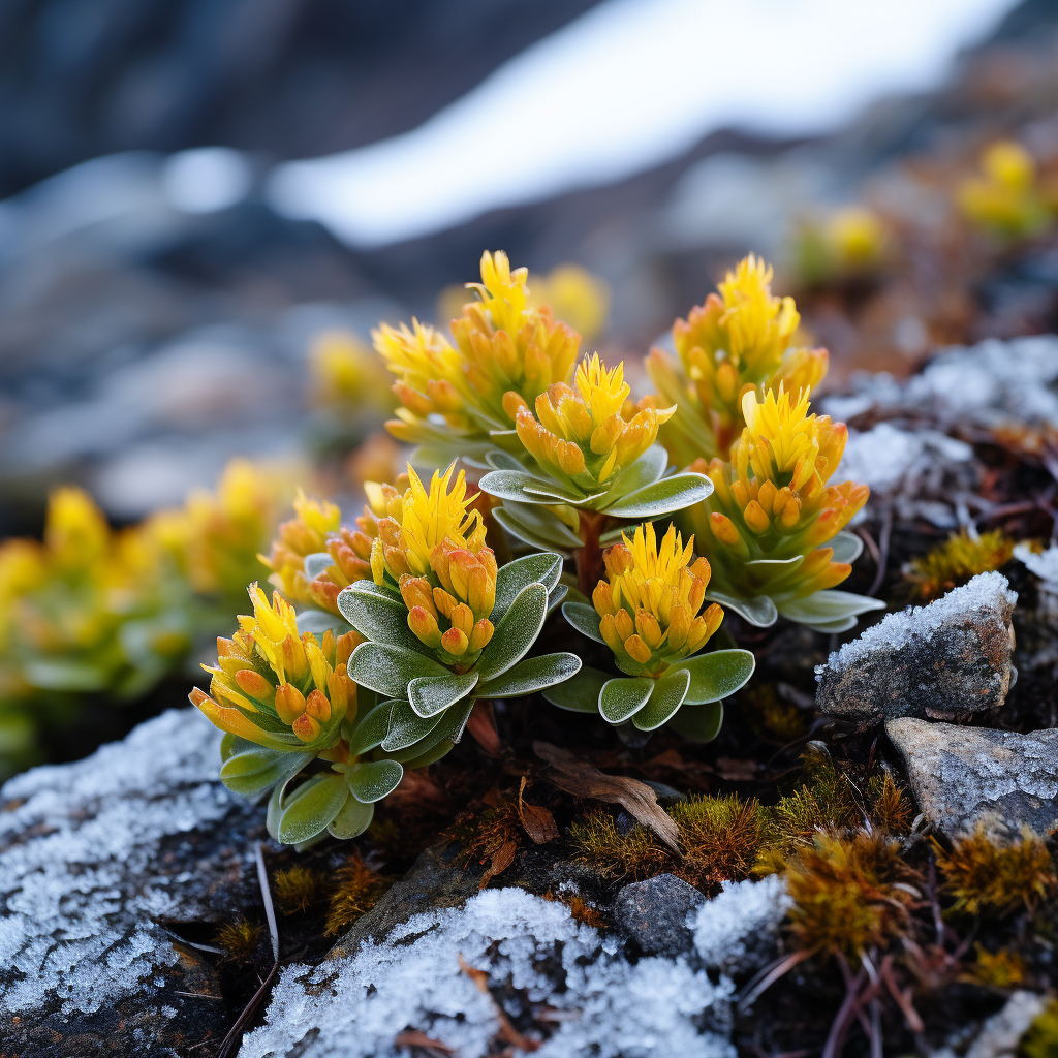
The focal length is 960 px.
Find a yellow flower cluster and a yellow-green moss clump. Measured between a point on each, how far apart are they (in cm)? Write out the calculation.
Yellow flower cluster: pixel (777, 500), depth ≈ 18.5 cm
Yellow-green moss clump: pixel (958, 563), depth ≈ 22.4 cm
Gap in the image plane ≈ 5.4 cm
Depth gap = 22.4 - 18.5 = 3.9 cm
Distance = sqrt(gap in the image plane^2 + depth gap^2) = sqrt(5.4^2 + 3.9^2) = 6.7 cm
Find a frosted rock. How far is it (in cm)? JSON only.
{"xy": [928, 659], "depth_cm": 19.4}
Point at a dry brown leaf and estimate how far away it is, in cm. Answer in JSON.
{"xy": [608, 790], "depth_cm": 19.4}
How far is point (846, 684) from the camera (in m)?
0.20
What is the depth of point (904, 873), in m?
0.17
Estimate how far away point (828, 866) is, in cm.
16.7
